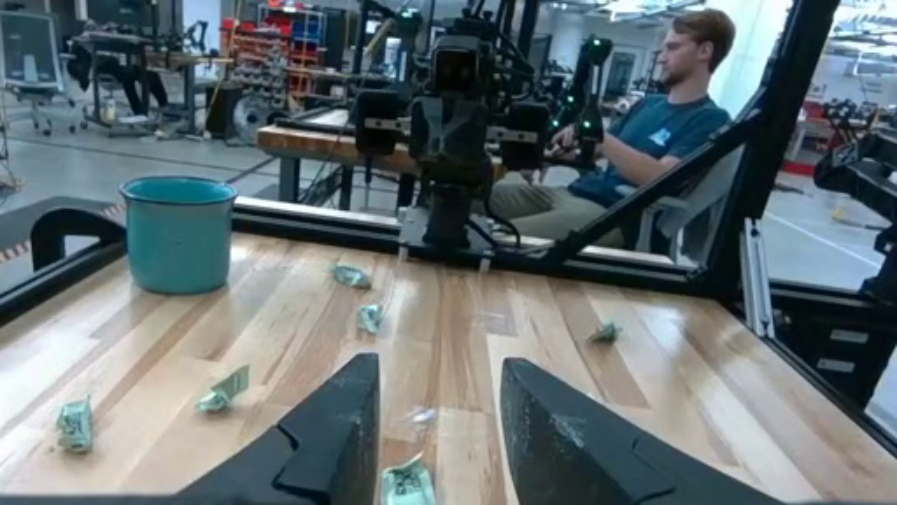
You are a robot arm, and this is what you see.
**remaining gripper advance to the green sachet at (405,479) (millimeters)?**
195 mm.

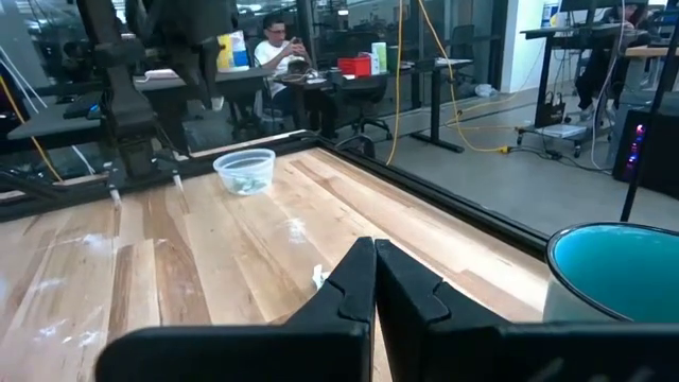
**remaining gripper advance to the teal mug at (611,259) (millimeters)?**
101 mm.

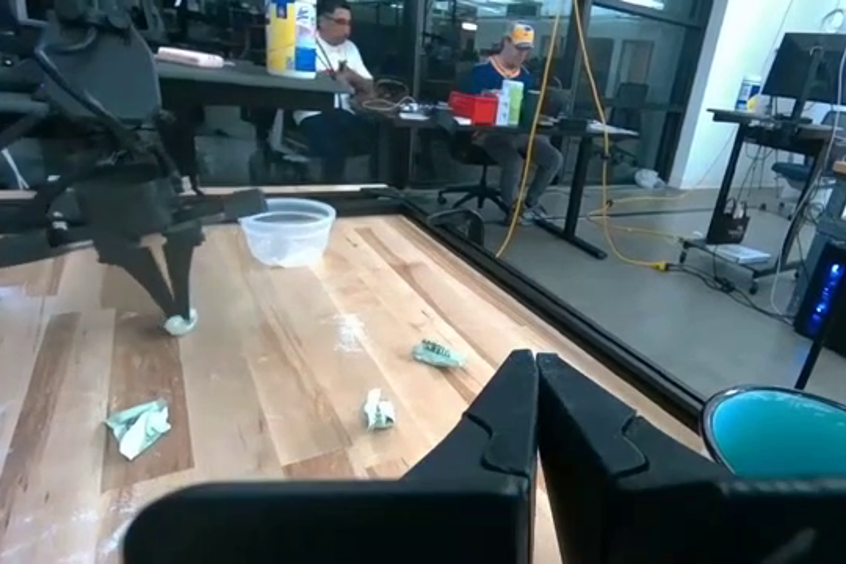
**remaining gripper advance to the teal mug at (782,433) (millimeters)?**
111 mm.

